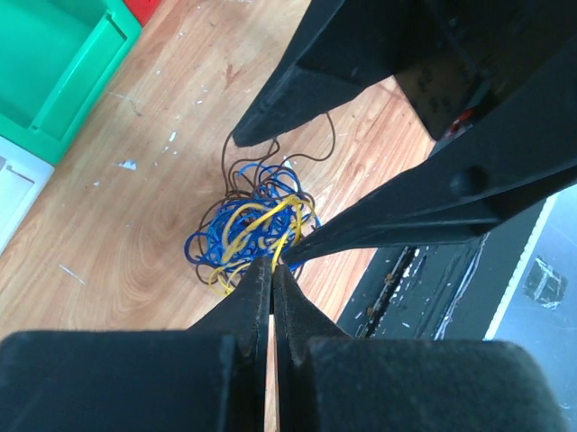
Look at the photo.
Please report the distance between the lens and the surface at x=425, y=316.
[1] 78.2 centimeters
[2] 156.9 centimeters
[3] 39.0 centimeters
[3] 39.0 centimeters
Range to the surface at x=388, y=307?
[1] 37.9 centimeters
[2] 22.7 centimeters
[1] 37.9 centimeters
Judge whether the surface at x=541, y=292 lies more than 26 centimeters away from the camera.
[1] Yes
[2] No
[1] Yes
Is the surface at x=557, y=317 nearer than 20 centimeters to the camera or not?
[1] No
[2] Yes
[1] No
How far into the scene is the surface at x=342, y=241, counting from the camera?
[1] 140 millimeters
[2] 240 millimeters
[1] 140 millimeters
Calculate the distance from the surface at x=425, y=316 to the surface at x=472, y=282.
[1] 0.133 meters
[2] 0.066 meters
[2] 0.066 meters
